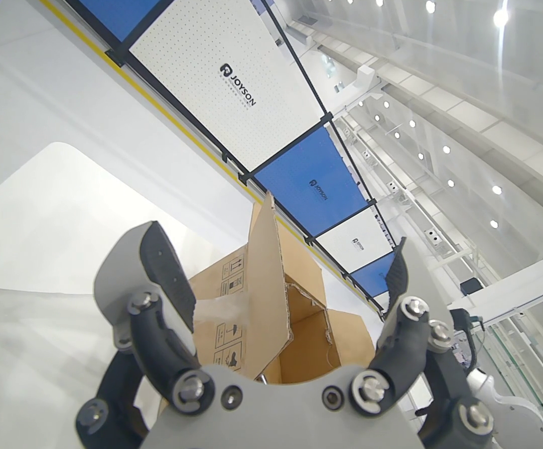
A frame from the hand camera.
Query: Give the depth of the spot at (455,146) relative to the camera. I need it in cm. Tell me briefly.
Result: Depth: 773cm.
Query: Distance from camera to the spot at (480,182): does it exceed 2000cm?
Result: no
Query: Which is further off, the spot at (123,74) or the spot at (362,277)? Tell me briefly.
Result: The spot at (362,277) is deeper.
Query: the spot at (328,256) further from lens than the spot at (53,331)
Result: yes
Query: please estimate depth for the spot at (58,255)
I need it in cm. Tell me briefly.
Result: It's roughly 32cm from the lens.
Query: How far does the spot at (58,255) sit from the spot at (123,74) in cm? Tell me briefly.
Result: I get 203cm.
